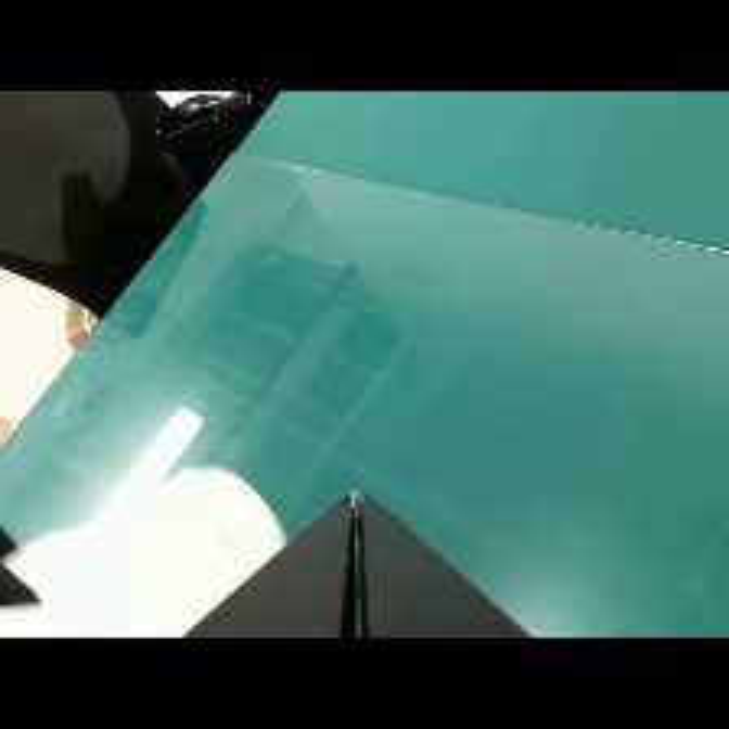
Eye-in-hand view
[request] Tell me the distance from the viewpoint to the spot at (655, 525). Answer in centimetres. Number only.
[reply] 53.1
[request] In terms of depth, which comes first from the camera: the spot at (489, 473) or the spot at (213, 408)?
[reply] spot at (489, 473)
[request] How far off is the spot at (405, 229) from whoever took this picture in centimetres? Number only.
[reply] 80.3
[request] the depth at the spot at (76, 467) in centimetres? Number only.
[reply] 85.8
[request] What is the distance between the camera and the spot at (209, 278) in centimetres? Number only.
[reply] 91.9
[request] Report the point-to-point distance between the spot at (170, 369) and the spot at (405, 229). Answer in centimetres. Number only.
[reply] 31.0
